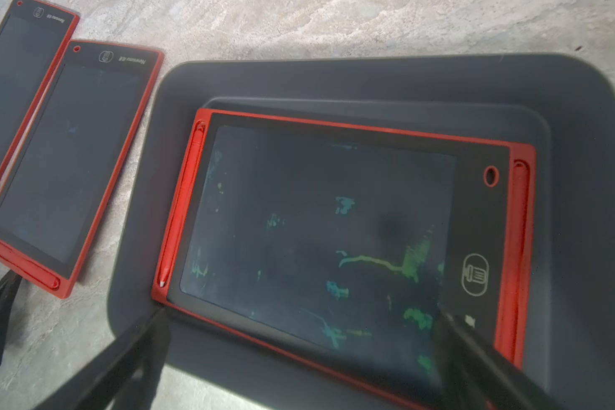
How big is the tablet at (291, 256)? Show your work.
Actual size ≈ 23.7 cm
Edges: (162, 241), (528, 284)
Size in the image = sqrt((528 - 162)^2 + (284 - 241)^2) = 369 px
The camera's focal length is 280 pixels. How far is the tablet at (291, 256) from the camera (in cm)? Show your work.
Depth = focal length * actual size / size in the image = 280 * 23.7 / 369 = 18.0 cm
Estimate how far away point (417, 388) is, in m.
0.149
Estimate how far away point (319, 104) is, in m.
0.205
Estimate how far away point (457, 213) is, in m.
0.159
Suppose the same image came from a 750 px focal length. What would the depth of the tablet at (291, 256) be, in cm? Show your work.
Depth = focal length * actual size / size in the image = 750 * 23.7 / 369 = 48.2 cm
